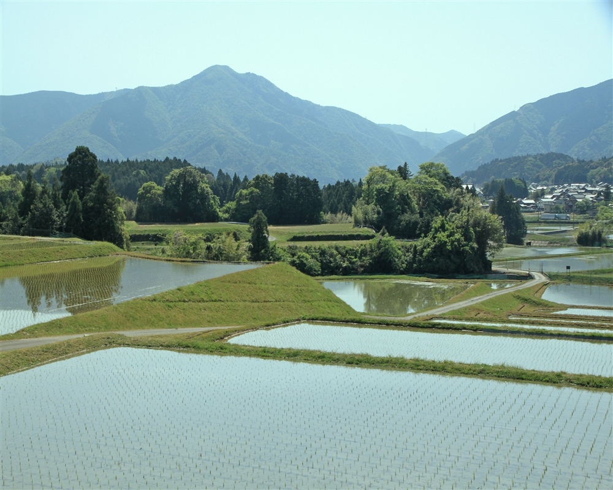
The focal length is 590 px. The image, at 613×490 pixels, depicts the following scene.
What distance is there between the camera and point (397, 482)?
1270 centimetres

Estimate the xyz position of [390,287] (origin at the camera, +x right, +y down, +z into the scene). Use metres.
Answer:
(8.18, 4.16, 57.91)

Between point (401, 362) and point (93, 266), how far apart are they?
29029mm

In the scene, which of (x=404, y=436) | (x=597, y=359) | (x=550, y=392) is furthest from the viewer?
(x=597, y=359)

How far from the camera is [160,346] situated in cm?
2541

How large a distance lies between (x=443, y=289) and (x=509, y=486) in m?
44.9

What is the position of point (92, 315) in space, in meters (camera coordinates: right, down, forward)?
(-10.39, 3.41, 28.81)

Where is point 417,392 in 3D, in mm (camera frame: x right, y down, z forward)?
(3628, 4834, 19422)

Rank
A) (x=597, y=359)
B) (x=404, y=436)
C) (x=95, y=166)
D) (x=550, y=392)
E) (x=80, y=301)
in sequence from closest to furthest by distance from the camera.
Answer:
(x=404, y=436) < (x=550, y=392) < (x=597, y=359) < (x=80, y=301) < (x=95, y=166)

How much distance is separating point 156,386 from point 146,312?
1257 centimetres

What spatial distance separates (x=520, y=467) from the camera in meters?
13.5

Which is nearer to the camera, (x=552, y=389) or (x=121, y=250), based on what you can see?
(x=552, y=389)

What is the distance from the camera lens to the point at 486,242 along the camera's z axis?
2965 inches

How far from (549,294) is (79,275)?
40.0 meters

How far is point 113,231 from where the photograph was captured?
6184 centimetres

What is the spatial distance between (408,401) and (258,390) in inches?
190

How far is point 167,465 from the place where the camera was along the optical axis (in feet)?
44.0

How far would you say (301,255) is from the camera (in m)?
69.5

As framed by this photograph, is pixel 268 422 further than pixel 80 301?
No

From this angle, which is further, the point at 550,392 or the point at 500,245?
the point at 500,245

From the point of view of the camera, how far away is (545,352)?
27.0 m

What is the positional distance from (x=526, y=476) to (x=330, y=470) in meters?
4.34

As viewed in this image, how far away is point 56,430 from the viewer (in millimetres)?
15359
